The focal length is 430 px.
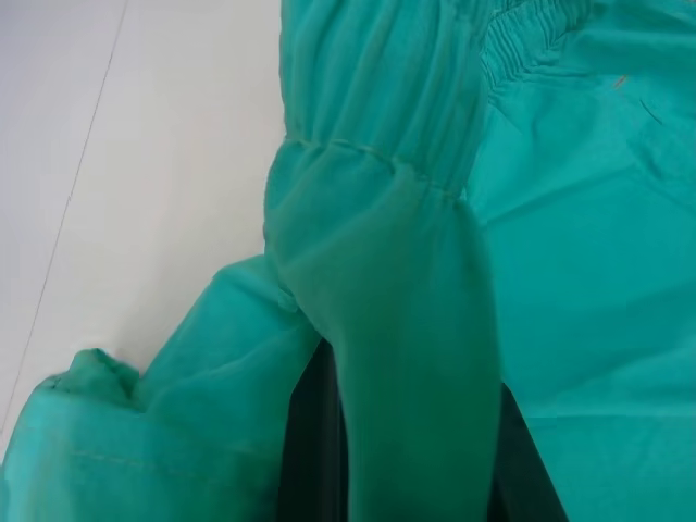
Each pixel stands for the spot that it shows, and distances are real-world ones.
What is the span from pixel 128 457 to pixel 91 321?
164mm

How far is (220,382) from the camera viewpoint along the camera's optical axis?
8.9cm

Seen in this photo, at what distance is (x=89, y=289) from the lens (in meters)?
0.229

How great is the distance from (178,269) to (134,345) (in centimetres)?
4.3

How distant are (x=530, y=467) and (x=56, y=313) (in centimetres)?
24.6

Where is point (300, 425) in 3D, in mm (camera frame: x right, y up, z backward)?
(-7, -25, -66)

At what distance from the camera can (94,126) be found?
0.289m

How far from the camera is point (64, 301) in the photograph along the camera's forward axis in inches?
9.01

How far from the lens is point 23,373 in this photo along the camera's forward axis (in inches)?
8.50

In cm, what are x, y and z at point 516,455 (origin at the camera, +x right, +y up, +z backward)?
(2.5, -2.9, -6.3)

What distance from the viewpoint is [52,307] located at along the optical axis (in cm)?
22.9

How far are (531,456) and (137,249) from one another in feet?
0.736

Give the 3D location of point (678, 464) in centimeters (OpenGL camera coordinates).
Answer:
(7.7, -4.8, -10.0)

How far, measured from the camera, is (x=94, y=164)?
272 mm

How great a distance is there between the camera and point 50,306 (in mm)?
230

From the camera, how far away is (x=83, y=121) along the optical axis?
0.965 feet

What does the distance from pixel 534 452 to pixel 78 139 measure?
12.81 inches

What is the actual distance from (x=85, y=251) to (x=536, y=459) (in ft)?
0.829
